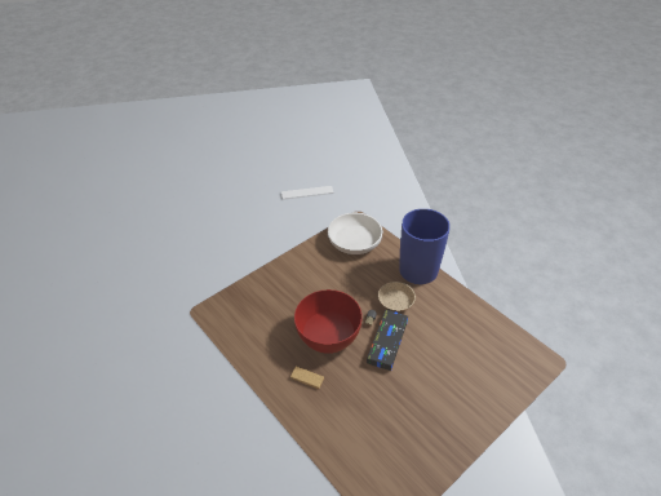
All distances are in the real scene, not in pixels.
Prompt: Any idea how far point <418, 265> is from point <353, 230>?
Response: 0.197 meters

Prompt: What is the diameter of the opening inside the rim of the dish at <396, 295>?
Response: 0.066 meters

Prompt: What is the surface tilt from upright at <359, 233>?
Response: 89°

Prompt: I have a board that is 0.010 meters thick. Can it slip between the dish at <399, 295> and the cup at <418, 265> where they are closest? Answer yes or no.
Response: Yes

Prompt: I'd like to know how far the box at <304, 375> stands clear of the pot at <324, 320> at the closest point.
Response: 0.037 meters

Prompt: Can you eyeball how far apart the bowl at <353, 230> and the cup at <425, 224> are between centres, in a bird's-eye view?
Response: 0.150 meters

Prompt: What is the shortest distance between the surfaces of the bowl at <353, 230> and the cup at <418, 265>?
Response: 0.053 meters

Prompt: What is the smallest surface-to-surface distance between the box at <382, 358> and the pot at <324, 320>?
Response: 0.029 meters

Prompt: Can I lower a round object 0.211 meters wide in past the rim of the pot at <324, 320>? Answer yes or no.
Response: No

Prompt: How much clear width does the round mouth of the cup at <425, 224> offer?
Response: 0.083 meters

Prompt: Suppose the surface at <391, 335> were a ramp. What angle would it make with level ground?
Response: 0°

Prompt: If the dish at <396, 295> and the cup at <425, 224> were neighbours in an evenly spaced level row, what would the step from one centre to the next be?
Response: 0.096 meters

